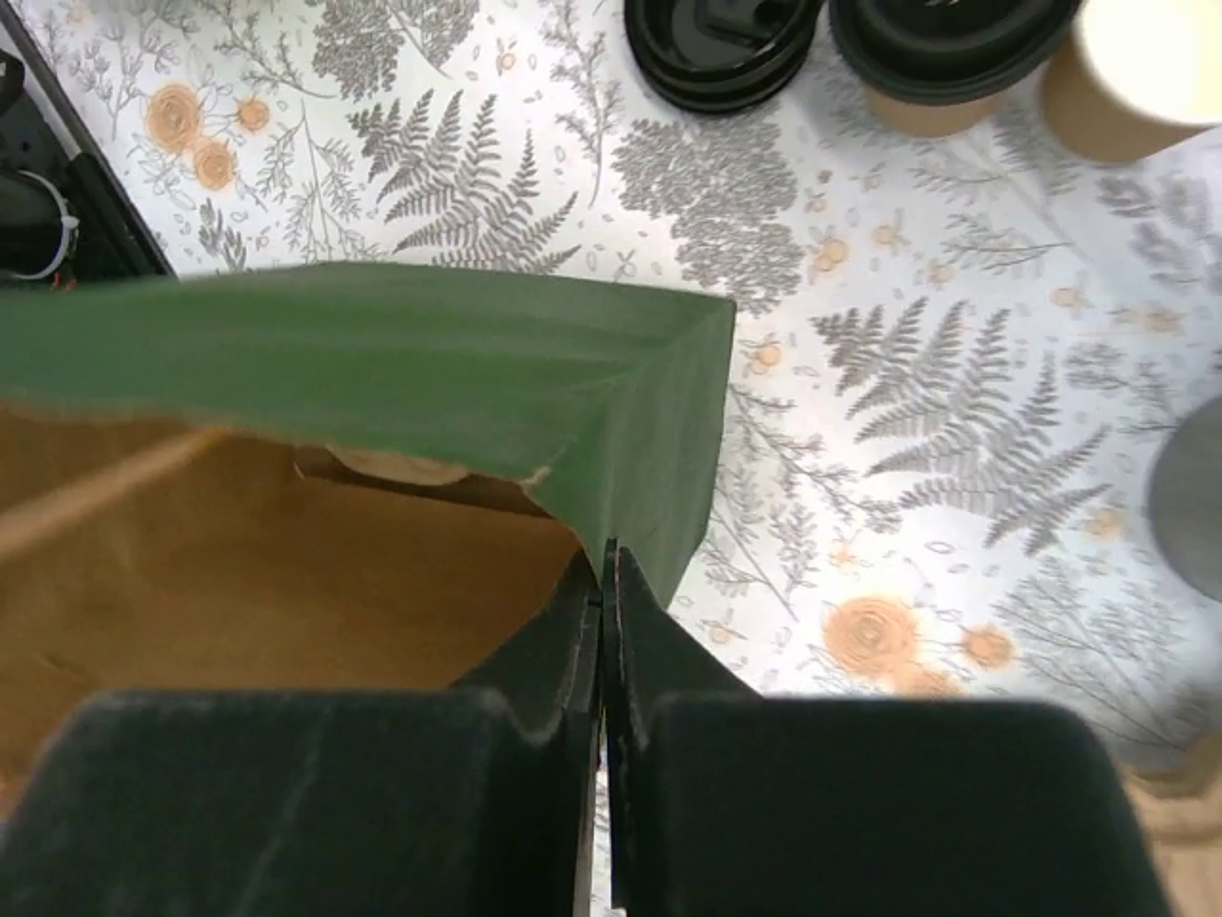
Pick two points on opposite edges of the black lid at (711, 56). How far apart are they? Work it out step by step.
Actual size ≈ 7.7 cm
Edge pixels: (634, 56), (804, 56)
Apparent size = 804 − 634 = 170 px
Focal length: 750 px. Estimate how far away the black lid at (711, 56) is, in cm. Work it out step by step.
Distance from the camera = focal length × actual size ÷ apparent size = 750 × 7.7 ÷ 170 = 34.0 cm
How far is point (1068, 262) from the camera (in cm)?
34.8
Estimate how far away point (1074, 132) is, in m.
0.316
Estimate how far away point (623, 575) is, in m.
0.125
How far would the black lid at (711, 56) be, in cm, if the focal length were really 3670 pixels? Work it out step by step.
Distance from the camera = focal length × actual size ÷ apparent size = 3670 × 7.7 ÷ 170 = 166.2 cm
